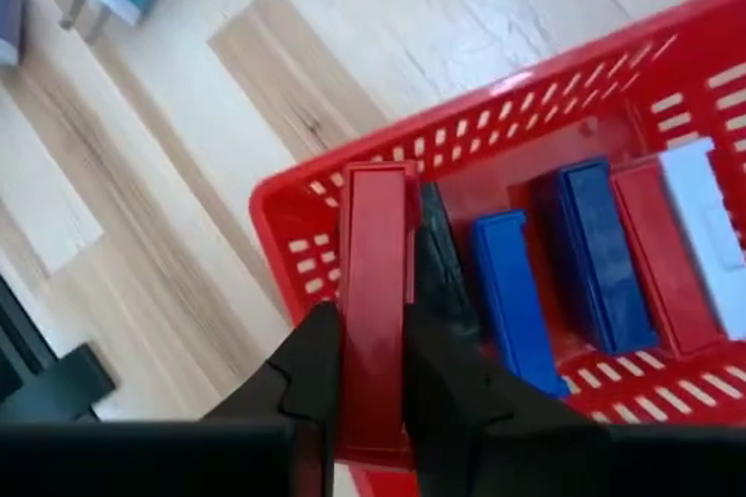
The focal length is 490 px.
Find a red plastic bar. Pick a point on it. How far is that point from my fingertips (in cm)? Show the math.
Where the fingertips would meet: at (370, 324), depth ~ 10.9 cm
Red plastic bar: at (379, 217), depth ~ 9.9 cm
Forward = object depth - fingertip depth = 9.9 - 10.9 = -1.0 cm
Right of the fingertips ~ 0.1 cm
Down from the fingertips ~ -2.3 cm
Distance = sqrt(forward**2 + right**2 + down**2) = sqrt((-1.0)**2 + 0.1**2 + (-2.3)**2) = 2.5 cm
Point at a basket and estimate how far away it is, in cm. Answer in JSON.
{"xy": [685, 79], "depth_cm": 15.5}
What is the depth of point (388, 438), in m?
0.086
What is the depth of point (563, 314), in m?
0.186
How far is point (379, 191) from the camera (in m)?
0.101
